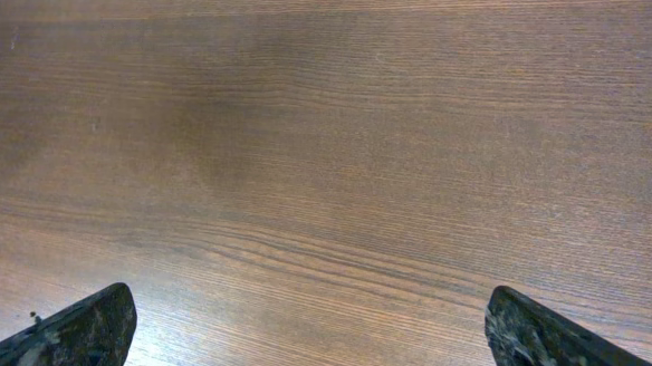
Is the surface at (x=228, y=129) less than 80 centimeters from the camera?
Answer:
yes
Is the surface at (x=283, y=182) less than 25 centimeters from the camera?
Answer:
no
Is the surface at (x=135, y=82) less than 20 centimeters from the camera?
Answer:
no
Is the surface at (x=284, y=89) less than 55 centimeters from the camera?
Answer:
yes
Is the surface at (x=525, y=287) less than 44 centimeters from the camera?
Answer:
yes
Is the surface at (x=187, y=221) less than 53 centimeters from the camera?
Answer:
yes
